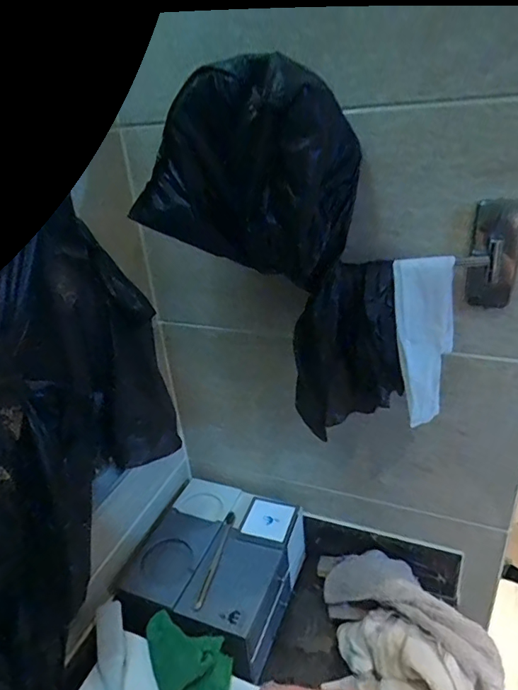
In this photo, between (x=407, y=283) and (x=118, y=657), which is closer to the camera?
(x=407, y=283)

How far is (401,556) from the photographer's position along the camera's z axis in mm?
831

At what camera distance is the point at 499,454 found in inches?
27.50

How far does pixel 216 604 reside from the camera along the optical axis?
2.321 ft

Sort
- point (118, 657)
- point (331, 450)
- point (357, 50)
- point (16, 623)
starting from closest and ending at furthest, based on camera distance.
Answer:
1. point (357, 50)
2. point (16, 623)
3. point (118, 657)
4. point (331, 450)

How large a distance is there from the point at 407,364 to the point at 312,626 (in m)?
0.506

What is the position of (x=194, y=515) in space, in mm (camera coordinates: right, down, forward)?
(-117, 309, 865)

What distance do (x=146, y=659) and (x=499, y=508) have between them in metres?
0.559

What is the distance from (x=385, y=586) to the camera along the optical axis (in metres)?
0.742

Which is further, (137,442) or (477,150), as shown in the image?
(137,442)

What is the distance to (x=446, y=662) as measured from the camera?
2.162 ft

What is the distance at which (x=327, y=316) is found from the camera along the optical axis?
557 millimetres

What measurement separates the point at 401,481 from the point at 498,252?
1.355 ft

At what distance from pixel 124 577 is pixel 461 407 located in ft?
1.874

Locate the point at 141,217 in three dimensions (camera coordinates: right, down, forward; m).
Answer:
(-0.133, -0.144, 0.540)

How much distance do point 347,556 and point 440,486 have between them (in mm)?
220

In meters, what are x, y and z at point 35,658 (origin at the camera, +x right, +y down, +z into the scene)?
(-0.261, 0.366, 0.559)

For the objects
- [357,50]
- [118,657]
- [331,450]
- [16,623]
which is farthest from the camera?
[331,450]

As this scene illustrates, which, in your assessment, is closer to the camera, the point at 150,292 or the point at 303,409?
the point at 303,409

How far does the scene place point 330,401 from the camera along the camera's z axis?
61.6 centimetres

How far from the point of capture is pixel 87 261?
0.568m

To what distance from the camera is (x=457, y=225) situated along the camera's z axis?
21.13 inches

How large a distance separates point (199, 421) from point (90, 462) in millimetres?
271
